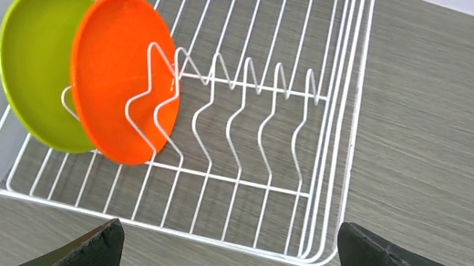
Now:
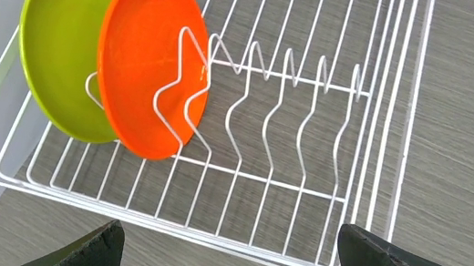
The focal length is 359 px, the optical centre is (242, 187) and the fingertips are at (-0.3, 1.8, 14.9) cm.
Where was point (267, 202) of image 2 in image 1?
[238, 202]
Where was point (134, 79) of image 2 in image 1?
[107, 90]
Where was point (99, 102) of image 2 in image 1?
[75, 113]
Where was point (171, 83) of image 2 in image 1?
[142, 93]
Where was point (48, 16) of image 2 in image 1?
[25, 36]
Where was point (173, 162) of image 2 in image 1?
[147, 169]
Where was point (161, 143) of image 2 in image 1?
[135, 150]
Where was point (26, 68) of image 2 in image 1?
[5, 83]
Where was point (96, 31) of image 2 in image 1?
[70, 49]
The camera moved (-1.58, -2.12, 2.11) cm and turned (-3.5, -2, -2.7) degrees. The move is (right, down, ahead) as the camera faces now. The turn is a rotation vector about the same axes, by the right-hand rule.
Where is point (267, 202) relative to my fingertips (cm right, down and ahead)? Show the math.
In image 1: (238, 202)
Lens distortion: small
Without the rotation = (238, 202) rotated by (3.5, 2, 2.7) degrees = (250, 180)
Disparity in y = 180 - 202 = -22 px
Pixels from centre = 180 - 187 = -7 px
Depth = (focal length * move down - pixels from centre * move ahead) / disparity = (359 * (-2.12) - (-7) * 2.11) / (-22) = (-761.08 - (-14.77)) / (-22) = -746.31 / (-22) = 33.9 cm
Right of the camera = (x - centre x) * depth / focal length = (267 - 242) * 33.9 / 359 = 2.4 cm
Down from the camera = (y - centre y) * depth / focal length = (202 - 187) * 33.9 / 359 = 1.4 cm
Offset = (right, down, depth) - fingertips = (2.4, 1.4, 33.9) - (-0.3, 1.8, 14.9) = (2.7, -0.4, 19.0) cm
Between the fingers? no
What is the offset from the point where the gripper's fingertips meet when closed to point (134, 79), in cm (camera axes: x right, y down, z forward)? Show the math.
In image 1: (107, 90)
Lens distortion: small
Without the rotation = (107, 90) rotated by (3.5, 2, 2.7) degrees = (124, 61)
Disparity in y = 61 - 79 = -18 px
Pixels from centre = 61 - 187 = -126 px
Depth = (focal length * move down - pixels from centre * move ahead) / disparity = (359 * (-2.12) - (-126) * 2.11) / (-18) = (-761.08 - (-265.86)) / (-18) = -495.22 / (-18) = 27.5 cm
Right of the camera = (x - centre x) * depth / focal length = (134 - 242) * 27.5 / 359 = -8.3 cm
Down from the camera = (y - centre y) * depth / focal length = (79 - 187) * 27.5 / 359 = -8.3 cm
Offset = (right, down, depth) - fingertips = (-8.3, -8.3, 27.5) - (-0.3, 1.8, 14.9) = (-8.0, -10.1, 12.6) cm
Between the fingers? no
